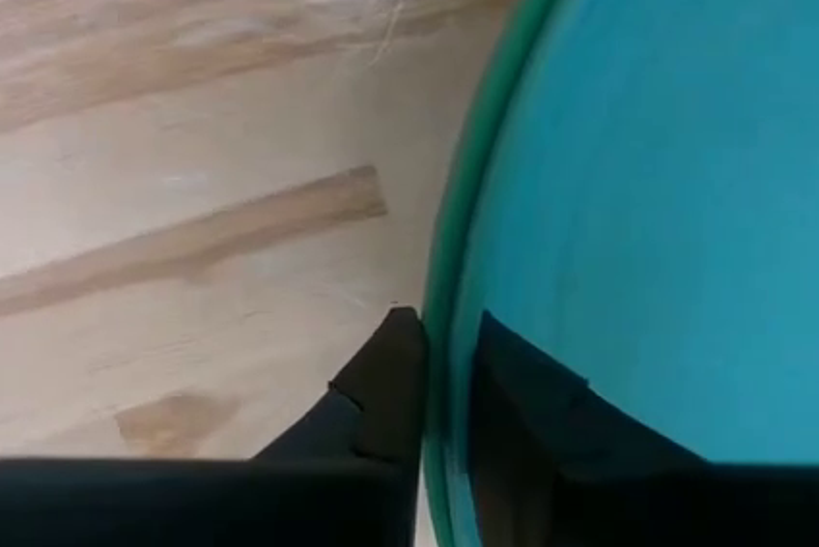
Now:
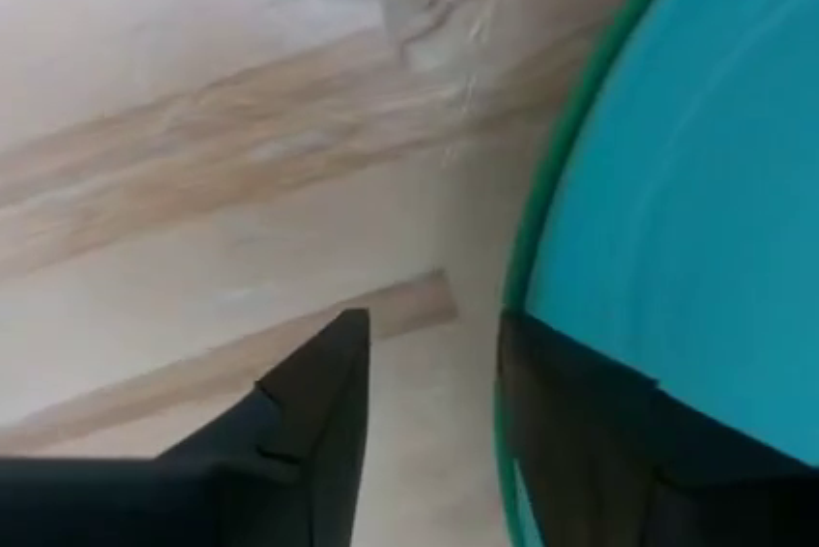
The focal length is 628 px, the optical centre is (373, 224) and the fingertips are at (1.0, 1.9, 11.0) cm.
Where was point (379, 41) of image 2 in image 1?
out of view
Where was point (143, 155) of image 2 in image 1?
[71, 34]
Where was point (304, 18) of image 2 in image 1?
out of view
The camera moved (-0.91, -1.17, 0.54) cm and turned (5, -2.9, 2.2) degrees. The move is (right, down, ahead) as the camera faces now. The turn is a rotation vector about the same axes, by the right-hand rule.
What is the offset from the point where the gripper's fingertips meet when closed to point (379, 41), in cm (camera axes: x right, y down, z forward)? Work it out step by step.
In image 1: out of view, so can't triangulate
Depth by eye ~ 13.5 cm
Right of the camera = (x - centre x) * depth / focal length = (379 - 373) * 13.5 / 628 = 0.1 cm
Down from the camera = (y - centre y) * depth / focal length = (41 - 224) * 13.5 / 628 = -3.9 cm
Offset = (right, down, depth) - fingertips = (0.1, -3.9, 13.5) - (1.0, 1.9, 11.0) = (-0.9, -5.8, 2.5) cm
Between the fingers? no
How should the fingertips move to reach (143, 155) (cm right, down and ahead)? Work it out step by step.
In image 1: (71, 34)
Lens distortion: small
Without the rotation = (71, 34) rotated by (-5, 2.9, -2.2) degrees = (109, 106)
Disparity in y = 106 - 155 = -49 px
Pixels from centre = 106 - 224 = -118 px
Depth = (focal length * move down - pixels from centre * move ahead) / disparity = (628 * (-1.17) - (-118) * 0.54) / (-49) = (-734.76 - (-63.72)) / (-49) = -671.04 / (-49) = 13.7 cm
Right of the camera = (x - centre x) * depth / focal length = (143 - 373) * 13.7 / 628 = -5.0 cm
Down from the camera = (y - centre y) * depth / focal length = (155 - 224) * 13.7 / 628 = -1.5 cm
Offset = (right, down, depth) - fingertips = (-5.0, -1.5, 13.7) - (1.0, 1.9, 11.0) = (-6.0, -3.4, 2.7) cm
Between the fingers? no
